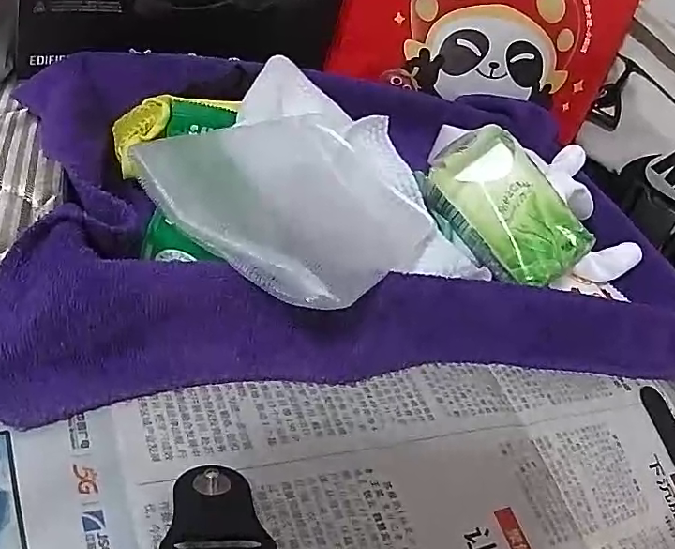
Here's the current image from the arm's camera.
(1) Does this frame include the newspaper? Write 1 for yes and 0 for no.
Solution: 1
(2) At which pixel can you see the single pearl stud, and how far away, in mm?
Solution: I don't see the single pearl stud anywhere in the frame.
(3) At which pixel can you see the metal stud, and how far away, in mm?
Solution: (212, 481), 129 millimetres
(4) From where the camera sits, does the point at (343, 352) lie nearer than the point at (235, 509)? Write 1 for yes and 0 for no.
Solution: 0
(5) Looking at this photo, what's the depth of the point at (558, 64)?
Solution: 429 millimetres
